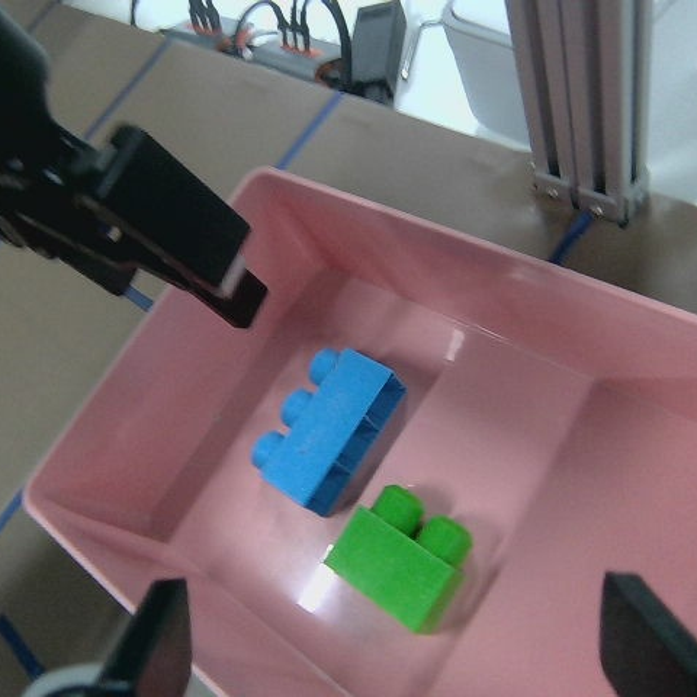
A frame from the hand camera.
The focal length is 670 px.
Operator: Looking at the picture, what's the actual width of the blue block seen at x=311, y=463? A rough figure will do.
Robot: Roughly 6 centimetres.
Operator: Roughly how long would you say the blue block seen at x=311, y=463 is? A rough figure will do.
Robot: Roughly 9 centimetres.
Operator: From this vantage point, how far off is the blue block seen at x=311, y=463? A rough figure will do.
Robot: Roughly 40 centimetres.
